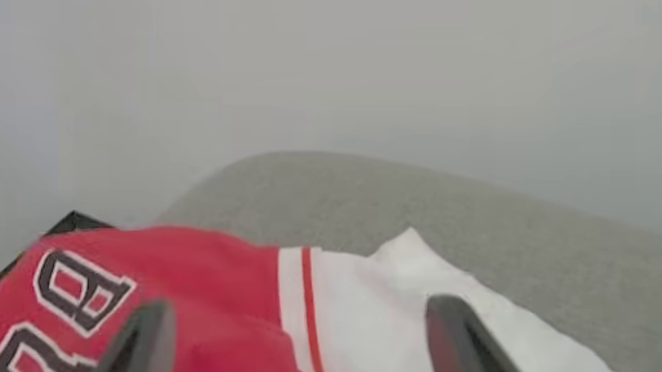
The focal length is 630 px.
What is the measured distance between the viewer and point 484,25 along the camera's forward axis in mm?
390

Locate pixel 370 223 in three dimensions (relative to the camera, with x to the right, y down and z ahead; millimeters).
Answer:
(20, 19, 320)

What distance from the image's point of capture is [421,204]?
33.1 cm

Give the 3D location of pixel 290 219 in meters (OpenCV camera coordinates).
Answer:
(-0.021, 0.018, 0.328)

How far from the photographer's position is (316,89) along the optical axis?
0.471 meters

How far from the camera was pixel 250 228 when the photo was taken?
32.8 centimetres

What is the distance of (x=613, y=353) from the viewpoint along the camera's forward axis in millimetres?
248

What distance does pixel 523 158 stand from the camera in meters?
0.434

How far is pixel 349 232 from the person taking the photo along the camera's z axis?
313 mm

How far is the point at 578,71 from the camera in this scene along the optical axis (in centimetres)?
38.5

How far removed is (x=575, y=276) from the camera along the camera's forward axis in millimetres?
284

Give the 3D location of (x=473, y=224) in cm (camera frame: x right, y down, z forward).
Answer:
(7.0, 1.9, 31.4)
